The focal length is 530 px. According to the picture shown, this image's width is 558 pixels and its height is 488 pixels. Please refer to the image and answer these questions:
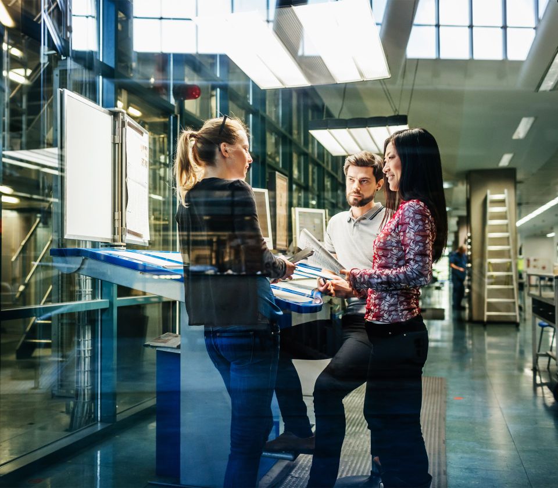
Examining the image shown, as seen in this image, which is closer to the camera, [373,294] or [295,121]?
[373,294]

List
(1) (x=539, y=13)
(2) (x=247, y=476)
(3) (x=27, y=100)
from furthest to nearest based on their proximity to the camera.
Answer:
(3) (x=27, y=100) → (1) (x=539, y=13) → (2) (x=247, y=476)

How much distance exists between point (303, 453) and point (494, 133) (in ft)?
5.37

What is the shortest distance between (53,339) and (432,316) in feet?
7.72

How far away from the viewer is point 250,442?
1.86 m

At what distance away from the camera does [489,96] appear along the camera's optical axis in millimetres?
2361

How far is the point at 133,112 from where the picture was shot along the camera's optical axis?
346 centimetres

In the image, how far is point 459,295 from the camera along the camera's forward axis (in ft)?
7.64

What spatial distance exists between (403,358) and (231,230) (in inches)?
31.7

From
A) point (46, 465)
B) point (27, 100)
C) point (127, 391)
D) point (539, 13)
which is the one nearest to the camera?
point (539, 13)

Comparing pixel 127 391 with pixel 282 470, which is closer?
pixel 282 470

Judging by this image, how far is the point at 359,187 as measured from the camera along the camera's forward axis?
205 cm

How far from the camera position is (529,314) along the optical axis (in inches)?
96.3

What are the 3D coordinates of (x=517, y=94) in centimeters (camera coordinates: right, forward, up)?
(105, 234, 66)

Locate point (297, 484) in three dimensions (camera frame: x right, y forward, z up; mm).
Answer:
(78, 2262, -1025)

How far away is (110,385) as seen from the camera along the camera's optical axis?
3393mm

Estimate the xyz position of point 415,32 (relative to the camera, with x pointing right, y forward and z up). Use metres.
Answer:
(0.60, 2.35, 0.94)

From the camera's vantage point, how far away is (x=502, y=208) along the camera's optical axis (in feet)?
7.68

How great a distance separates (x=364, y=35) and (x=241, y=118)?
26.4 inches

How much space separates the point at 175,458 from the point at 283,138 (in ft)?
5.17

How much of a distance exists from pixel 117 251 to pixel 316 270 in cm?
88

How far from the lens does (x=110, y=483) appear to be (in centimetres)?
250

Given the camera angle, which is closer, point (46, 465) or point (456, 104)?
point (456, 104)
